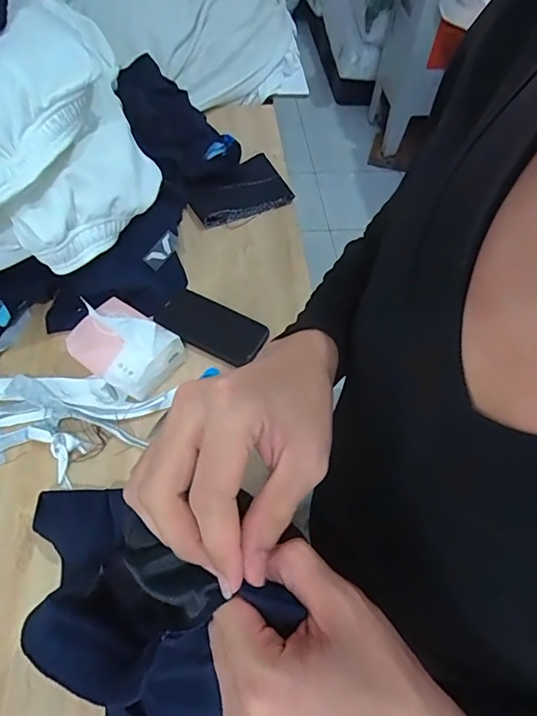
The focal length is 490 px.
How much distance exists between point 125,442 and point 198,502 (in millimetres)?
377

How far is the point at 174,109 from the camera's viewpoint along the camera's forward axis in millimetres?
830

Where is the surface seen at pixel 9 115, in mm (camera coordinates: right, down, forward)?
(-285, -266, 534)

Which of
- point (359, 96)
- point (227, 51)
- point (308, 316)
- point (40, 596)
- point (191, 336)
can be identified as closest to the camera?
point (308, 316)

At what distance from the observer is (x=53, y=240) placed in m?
0.575

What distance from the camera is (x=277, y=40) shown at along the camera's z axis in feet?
3.468

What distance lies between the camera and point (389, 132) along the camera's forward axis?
2.259 meters

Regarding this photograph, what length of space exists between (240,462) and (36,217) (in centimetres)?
47.9

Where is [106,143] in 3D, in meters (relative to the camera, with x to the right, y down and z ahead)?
(-0.216, -0.287, 0.651)

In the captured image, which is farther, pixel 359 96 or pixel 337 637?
pixel 359 96

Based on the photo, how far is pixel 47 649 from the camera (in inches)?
14.52

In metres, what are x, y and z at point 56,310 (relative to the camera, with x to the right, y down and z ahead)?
(-0.295, -0.065, 0.676)

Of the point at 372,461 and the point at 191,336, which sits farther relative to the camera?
the point at 191,336

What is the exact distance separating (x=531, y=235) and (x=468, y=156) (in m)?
0.071

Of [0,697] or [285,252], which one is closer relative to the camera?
[0,697]

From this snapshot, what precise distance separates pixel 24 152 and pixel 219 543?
512mm

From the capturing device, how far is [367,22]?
7.110 feet

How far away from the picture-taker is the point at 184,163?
0.818m

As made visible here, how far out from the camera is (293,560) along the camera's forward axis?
255 millimetres

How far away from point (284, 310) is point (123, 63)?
1.757ft

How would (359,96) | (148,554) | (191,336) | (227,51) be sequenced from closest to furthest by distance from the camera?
(148,554) < (191,336) < (227,51) < (359,96)

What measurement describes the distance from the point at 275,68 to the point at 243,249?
21.15 inches

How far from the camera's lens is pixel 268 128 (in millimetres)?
1016
